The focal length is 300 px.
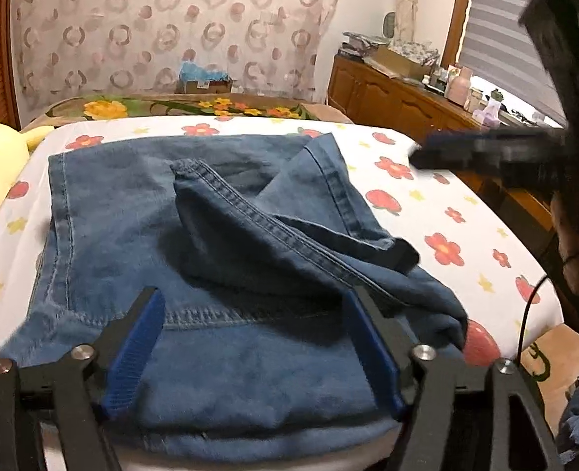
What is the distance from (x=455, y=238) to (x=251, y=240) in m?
0.276

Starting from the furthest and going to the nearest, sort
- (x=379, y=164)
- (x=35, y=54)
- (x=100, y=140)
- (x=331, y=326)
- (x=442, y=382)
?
(x=35, y=54) > (x=379, y=164) > (x=100, y=140) > (x=331, y=326) > (x=442, y=382)

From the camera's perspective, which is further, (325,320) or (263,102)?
(263,102)

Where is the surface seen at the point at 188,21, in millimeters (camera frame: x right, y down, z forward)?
(-585, -1325, 1460)

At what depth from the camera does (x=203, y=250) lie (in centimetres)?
17.4

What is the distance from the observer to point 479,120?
1.205 metres

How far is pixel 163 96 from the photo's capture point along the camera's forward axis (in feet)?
3.881

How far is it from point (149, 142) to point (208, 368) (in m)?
0.180

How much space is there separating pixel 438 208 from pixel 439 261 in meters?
0.115

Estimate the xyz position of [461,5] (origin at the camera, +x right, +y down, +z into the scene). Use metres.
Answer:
(1.173, -1.417, 1.285)

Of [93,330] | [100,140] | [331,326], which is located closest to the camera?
[93,330]

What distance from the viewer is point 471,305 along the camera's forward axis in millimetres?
250

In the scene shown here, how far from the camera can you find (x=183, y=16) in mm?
1426

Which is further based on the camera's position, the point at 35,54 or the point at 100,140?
the point at 35,54

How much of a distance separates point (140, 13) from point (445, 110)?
71.37 inches

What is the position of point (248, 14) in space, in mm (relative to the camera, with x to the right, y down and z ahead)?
(-219, -1420, 1563)

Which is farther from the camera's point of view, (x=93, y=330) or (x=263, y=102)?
(x=263, y=102)

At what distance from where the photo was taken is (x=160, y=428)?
11.2 cm

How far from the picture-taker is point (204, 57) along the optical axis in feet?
5.460

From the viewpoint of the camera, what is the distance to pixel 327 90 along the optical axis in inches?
84.30

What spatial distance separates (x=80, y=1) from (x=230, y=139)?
189.5 cm

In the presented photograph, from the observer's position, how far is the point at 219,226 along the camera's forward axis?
0.168 m

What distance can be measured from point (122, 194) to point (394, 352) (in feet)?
0.690
